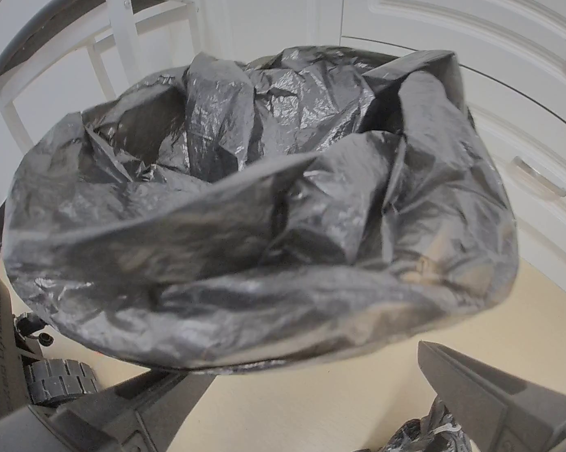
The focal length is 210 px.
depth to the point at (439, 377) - 5.7 cm
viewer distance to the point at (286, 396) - 20.7 cm
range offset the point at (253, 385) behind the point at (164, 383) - 16.6 cm
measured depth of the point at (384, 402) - 18.3 cm
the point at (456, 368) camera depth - 4.9 cm
